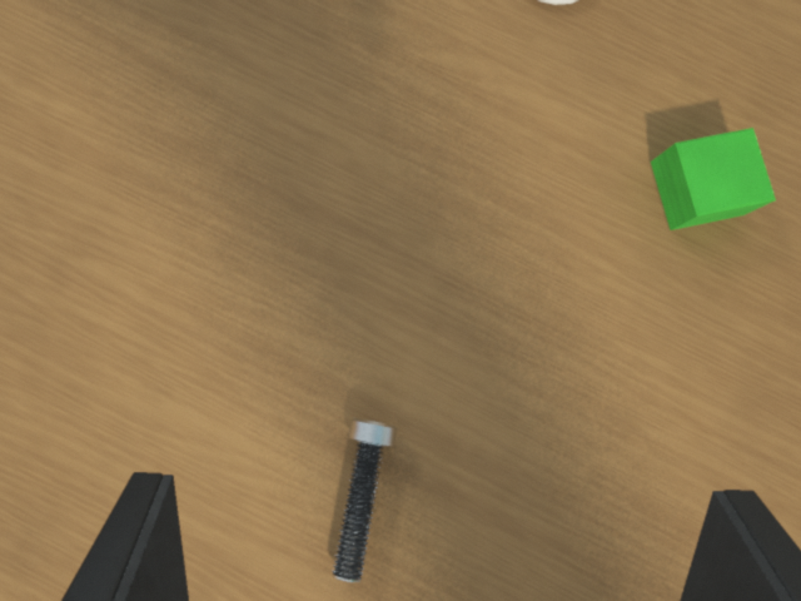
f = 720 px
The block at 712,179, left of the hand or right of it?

The block at 712,179? right.

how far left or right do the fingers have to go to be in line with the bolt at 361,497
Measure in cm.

About 1.2 centimeters left, I think.

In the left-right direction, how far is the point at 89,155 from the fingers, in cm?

12.9 centimeters left or so.

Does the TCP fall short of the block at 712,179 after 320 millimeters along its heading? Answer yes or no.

No.

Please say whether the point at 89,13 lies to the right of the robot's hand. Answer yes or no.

No.

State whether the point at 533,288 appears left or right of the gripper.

The point at 533,288? right.

